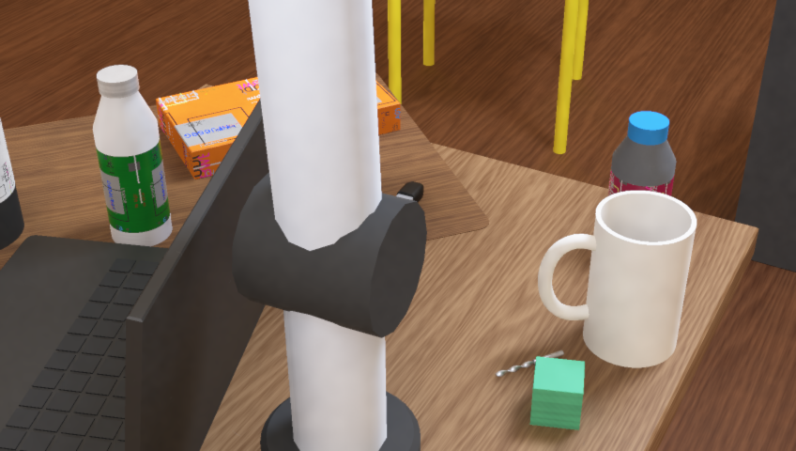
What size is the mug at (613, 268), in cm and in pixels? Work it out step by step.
Real size: about 11.7 cm
Edges: (599, 356), (627, 191)
Size in pixels = sqrt((627 - 599)^2 + (356 - 191)^2) = 167 px
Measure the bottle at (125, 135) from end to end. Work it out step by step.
Real size: about 14.7 cm
Edges: (115, 65), (142, 245)
Size in pixels = sqrt((142 - 115)^2 + (245 - 65)^2) = 182 px
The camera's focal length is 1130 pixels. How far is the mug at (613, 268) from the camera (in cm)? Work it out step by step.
Distance from the camera = focal length * real size / size in pixels = 1130 * 11.7 / 167 = 79.2 cm
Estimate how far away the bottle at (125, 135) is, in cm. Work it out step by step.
Distance from the camera = focal length * real size / size in pixels = 1130 * 14.7 / 182 = 91.3 cm
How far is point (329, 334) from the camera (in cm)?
60.6
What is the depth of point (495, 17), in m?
3.166
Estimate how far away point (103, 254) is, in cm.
88.1
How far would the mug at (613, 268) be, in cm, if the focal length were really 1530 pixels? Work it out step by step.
Distance from the camera = focal length * real size / size in pixels = 1530 * 11.7 / 167 = 107.2 cm
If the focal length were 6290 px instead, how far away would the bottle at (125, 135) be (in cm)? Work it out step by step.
Distance from the camera = focal length * real size / size in pixels = 6290 * 14.7 / 182 = 508.0 cm
